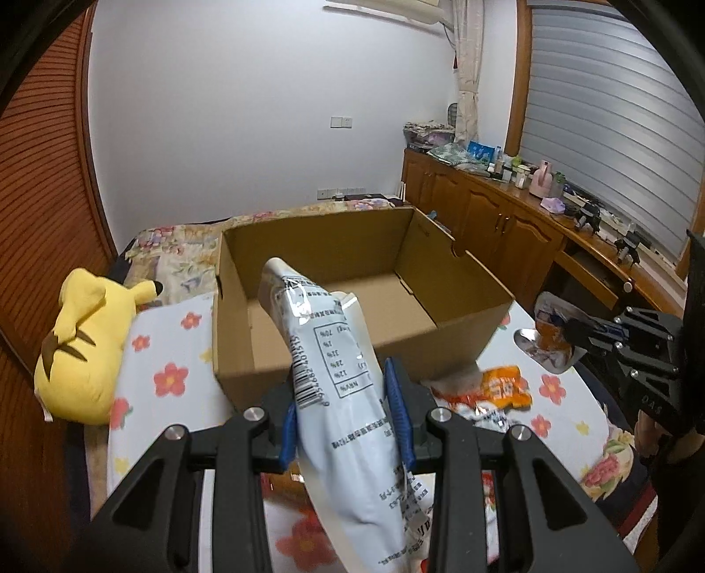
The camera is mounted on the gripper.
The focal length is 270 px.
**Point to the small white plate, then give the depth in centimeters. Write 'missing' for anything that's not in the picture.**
missing

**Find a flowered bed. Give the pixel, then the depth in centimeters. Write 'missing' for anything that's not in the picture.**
<172, 379>, 29 cm

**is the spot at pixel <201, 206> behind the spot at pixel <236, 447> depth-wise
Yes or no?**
Yes

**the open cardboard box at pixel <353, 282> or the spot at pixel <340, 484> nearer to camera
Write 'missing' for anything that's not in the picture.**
spot at pixel <340, 484>

